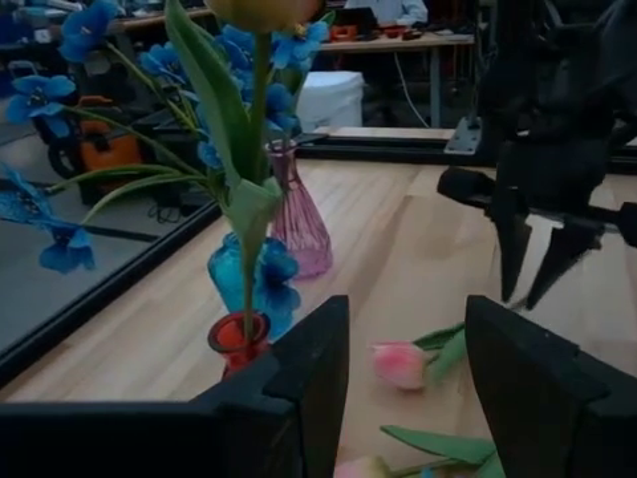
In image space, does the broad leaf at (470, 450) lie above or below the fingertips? below
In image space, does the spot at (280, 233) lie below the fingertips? no
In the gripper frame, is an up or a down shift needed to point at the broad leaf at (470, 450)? down
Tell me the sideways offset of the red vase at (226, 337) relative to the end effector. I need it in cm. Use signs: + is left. 9.8
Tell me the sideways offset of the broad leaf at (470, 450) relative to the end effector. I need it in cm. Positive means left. -5.5
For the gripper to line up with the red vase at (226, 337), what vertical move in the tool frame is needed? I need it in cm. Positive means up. -8.6
